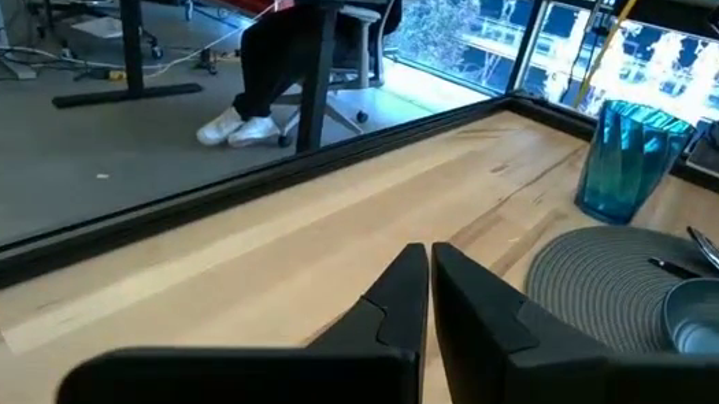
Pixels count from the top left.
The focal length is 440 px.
What's the distance to point [673, 204] from the camera position (mm)? Return JSON.
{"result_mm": 533}
checking depth order, point [460, 55] or point [644, 129] nearer the camera? Return JSON.
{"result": "point [644, 129]"}
how far is point [30, 390] from point [644, 129] in real life
I need it in mm. Return JSON.
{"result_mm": 505}
Along the camera's viewing axis, how much farther is point [343, 247] than point [30, 390] (mm)? Return JSON.
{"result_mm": 133}
What is the distance between the camera and point [180, 259] (mm)? Return JSON.
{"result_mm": 316}
In this picture, how far from the camera is point [7, 108] (mm)? Return JSON.
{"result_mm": 2076}
